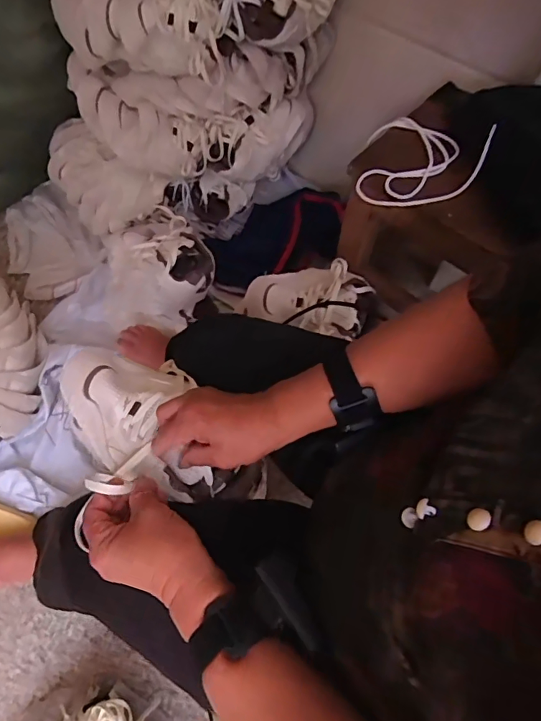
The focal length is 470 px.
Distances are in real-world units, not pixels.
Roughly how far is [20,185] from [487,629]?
4.419 ft

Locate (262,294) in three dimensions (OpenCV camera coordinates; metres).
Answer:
(-0.022, -0.105, 0.788)

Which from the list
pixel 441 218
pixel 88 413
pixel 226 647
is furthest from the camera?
pixel 441 218

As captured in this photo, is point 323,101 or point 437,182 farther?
point 323,101

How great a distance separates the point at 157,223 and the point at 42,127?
0.357 m

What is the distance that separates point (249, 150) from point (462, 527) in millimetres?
871

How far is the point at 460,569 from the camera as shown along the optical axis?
22.4cm

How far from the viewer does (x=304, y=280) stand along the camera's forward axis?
788 mm

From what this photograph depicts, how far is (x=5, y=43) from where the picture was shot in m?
0.810

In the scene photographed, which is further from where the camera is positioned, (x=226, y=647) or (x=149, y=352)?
(x=149, y=352)

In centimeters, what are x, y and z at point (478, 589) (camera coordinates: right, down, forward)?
(8.8, 10.1, 21.5)

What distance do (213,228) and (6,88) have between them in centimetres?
48.5

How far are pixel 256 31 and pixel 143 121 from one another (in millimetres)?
231

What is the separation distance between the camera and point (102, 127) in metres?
0.867

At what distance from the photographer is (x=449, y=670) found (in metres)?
0.193

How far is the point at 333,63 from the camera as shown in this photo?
0.952 metres

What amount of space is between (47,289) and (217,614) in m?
0.946

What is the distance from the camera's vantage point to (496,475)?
0.245 metres

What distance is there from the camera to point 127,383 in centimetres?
47.3

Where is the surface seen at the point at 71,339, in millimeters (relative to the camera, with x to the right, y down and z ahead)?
(-430, -43, 966)

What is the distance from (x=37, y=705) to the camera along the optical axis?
26.33 inches

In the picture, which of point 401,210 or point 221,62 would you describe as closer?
point 401,210

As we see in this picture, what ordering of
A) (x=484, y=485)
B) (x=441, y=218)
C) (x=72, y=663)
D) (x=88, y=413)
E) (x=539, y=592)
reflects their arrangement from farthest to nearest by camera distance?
(x=72, y=663)
(x=441, y=218)
(x=88, y=413)
(x=484, y=485)
(x=539, y=592)
